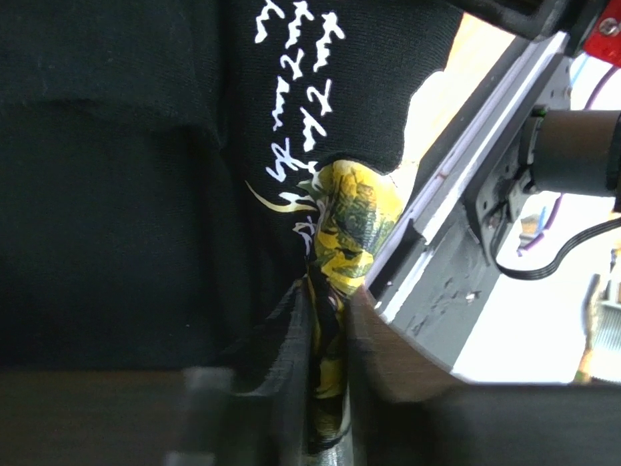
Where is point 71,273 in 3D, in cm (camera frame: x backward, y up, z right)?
(-11.4, -1.0, -6.1)

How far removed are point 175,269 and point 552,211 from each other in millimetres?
401

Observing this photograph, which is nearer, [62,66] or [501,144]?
[62,66]

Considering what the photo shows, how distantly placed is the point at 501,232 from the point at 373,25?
26.0 centimetres

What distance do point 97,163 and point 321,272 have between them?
0.064 meters

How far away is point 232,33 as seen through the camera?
111 mm

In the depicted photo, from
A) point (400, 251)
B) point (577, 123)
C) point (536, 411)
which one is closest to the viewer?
point (536, 411)

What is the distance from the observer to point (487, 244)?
302 mm

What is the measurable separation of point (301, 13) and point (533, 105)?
0.284 metres

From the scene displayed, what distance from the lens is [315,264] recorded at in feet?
0.367

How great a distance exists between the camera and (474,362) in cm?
33.9

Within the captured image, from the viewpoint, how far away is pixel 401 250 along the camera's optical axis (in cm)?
24.7

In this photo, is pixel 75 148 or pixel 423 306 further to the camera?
pixel 423 306

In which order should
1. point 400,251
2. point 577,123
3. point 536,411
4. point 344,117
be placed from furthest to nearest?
1. point 577,123
2. point 400,251
3. point 344,117
4. point 536,411

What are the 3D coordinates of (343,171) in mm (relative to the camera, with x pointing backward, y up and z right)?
(-103, 15, 8)

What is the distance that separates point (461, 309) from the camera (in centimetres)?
29.6

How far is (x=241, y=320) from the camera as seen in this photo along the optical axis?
0.158m

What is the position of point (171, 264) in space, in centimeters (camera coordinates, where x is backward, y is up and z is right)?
(-13.4, -1.0, -4.2)

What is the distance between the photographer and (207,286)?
0.478 ft

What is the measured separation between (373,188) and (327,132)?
1.7cm

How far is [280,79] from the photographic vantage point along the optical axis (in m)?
0.105

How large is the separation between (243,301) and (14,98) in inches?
3.53

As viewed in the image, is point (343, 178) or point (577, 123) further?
point (577, 123)
